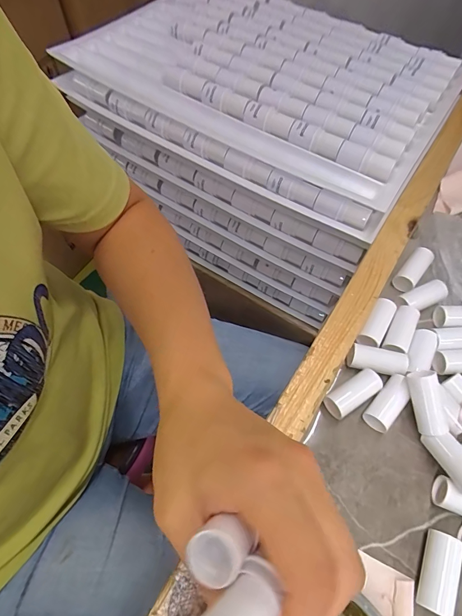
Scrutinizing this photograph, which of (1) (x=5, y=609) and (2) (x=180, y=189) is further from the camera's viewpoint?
(2) (x=180, y=189)

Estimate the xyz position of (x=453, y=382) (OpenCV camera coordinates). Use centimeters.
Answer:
(18.1, 6.1, 27.6)

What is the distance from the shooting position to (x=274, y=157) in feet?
1.230

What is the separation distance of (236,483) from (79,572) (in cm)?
26.8

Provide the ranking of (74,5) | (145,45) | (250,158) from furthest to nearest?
(74,5) → (145,45) → (250,158)

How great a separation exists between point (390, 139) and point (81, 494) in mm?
489

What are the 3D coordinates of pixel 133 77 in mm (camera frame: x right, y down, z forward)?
(-121, -285, 447)

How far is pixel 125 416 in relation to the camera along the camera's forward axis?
16.15 inches

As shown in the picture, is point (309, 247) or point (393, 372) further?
point (309, 247)

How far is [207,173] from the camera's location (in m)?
0.434

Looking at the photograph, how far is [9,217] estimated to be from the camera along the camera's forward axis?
214 millimetres

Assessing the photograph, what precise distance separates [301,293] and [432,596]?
355 millimetres

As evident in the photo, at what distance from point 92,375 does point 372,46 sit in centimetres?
54.1

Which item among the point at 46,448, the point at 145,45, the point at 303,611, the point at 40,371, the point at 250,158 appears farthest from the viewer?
the point at 145,45

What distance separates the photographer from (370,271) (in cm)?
32.4

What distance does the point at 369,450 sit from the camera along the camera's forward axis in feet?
0.873

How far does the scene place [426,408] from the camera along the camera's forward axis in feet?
0.831

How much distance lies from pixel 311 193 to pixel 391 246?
0.099 meters

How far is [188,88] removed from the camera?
0.414m

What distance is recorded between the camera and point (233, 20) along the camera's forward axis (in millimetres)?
485

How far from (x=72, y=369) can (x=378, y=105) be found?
1.416ft

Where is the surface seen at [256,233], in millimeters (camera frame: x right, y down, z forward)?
(34, -98, 465)

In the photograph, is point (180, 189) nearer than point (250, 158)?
No
